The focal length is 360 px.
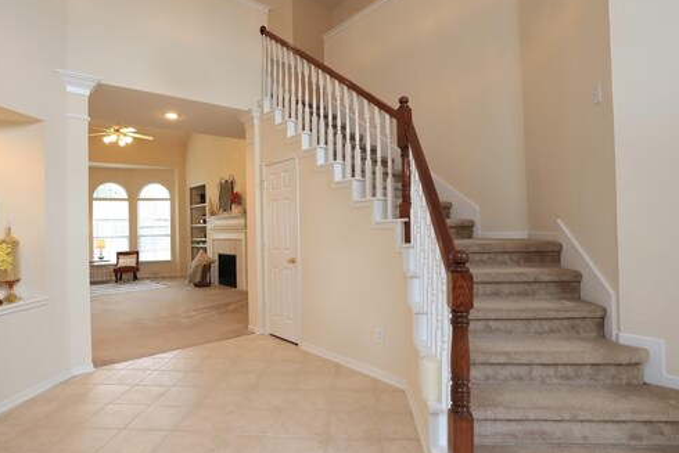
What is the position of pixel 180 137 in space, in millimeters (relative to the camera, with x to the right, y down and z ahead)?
(-4602, -2563, 10179)

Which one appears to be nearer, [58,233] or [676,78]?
[676,78]

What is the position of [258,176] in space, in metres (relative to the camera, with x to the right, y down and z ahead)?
(-1.03, -0.63, 4.49)

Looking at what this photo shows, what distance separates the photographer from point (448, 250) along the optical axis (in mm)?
1670

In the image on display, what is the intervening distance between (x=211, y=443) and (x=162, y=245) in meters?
9.33

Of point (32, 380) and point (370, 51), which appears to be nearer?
point (32, 380)

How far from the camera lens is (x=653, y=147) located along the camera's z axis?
2246 millimetres

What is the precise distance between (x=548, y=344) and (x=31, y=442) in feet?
10.8

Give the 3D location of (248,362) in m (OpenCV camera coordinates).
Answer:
(-0.90, 1.33, 3.52)

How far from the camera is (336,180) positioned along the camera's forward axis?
347cm

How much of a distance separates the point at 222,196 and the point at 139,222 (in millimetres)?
3258

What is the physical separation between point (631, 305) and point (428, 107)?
9.17 ft

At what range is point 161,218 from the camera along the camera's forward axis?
34.2 feet

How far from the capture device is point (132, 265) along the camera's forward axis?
9.38 m

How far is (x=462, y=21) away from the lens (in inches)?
154

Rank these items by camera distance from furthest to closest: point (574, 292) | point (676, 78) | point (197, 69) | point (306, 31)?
point (306, 31), point (197, 69), point (574, 292), point (676, 78)

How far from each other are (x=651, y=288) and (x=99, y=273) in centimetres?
1049

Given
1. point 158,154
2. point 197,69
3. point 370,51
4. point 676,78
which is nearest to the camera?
point 676,78

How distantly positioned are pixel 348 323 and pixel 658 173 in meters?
2.51

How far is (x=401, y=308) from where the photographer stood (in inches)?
114

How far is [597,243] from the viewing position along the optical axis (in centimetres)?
257

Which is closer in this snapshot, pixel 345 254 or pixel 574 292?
pixel 574 292

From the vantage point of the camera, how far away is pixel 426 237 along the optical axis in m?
2.20
